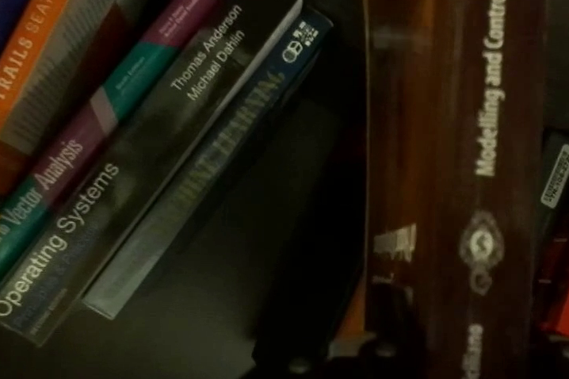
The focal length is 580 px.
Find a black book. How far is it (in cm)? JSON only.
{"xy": [45, 283], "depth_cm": 30.9}
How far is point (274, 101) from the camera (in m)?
0.355
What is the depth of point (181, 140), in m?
0.324
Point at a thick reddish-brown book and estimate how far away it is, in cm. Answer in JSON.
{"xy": [454, 25], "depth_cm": 12.0}
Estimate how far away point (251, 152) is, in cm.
43.5
